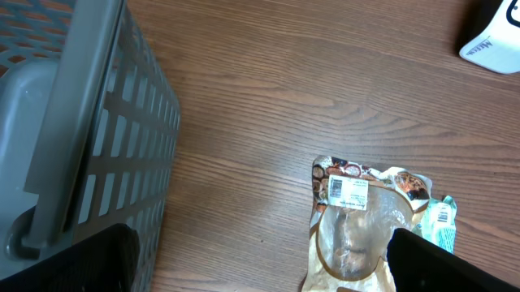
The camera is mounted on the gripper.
Q1. does the tool need to go right to center on the white barcode label @ [347, 187]
A1. yes

Q2. How far forward of the tool tip is the white barcode label @ [347, 187], along the tool axis?
A2. 0.212 m

Q3. how far from the grey basket @ [91, 113] are the gripper tips right now
A3. 0.083 m

